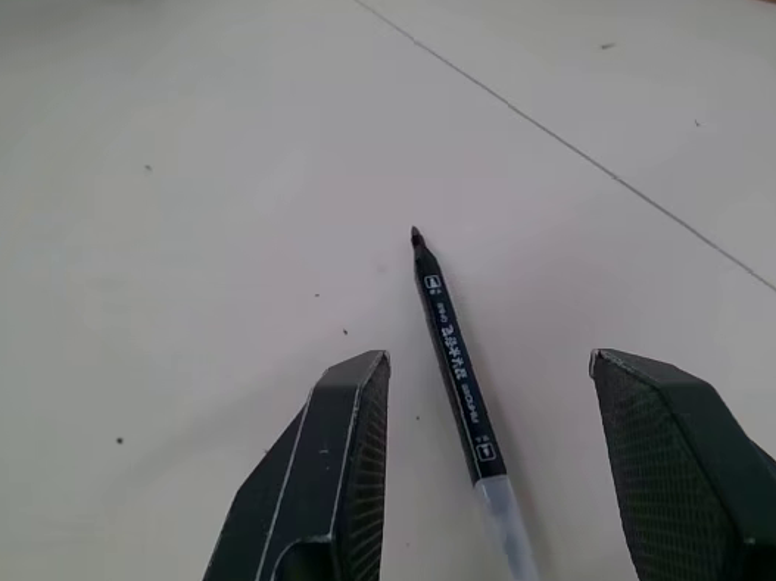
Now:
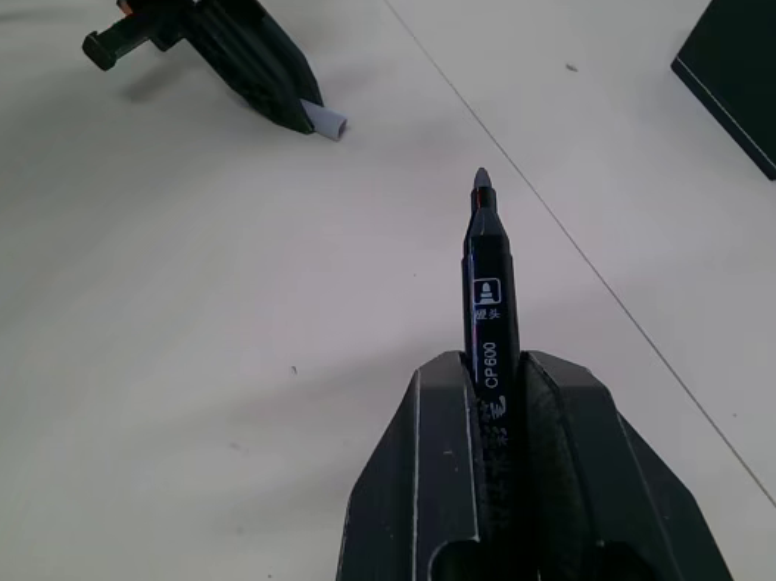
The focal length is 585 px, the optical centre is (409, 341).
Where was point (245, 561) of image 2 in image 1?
[129, 309]
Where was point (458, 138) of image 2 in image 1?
out of view
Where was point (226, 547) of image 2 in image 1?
[110, 304]
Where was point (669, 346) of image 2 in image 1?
[494, 90]
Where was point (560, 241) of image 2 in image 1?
[381, 32]
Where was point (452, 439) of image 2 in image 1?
on the gripper
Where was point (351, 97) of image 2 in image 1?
out of view
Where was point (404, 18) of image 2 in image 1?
out of view
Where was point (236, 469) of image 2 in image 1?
[108, 249]
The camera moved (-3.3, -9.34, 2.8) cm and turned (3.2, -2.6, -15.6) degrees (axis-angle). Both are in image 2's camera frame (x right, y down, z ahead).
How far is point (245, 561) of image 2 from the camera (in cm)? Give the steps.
In image 1: (129, 309)
Lens distortion: small
Without the rotation = (129, 309) rotated by (-3.2, 2.6, 15.6) degrees = (176, 273)
Parallax in y = 273 − 561 = -288 px
Pixels from centre = 273 − 341 = -68 px
Depth = (focal length × move down − pixels from centre × move ahead) ÷ parallax = (585 × (-9.34) − (-68) × 2.8) ÷ (-288) = (-5463.9 − (-190.4)) ÷ (-288) = -5273.5 ÷ (-288) = 18.3 cm
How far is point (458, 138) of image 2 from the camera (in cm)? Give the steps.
In image 1: out of view, so can't triangulate
Estimated depth ≈ 31.7 cm
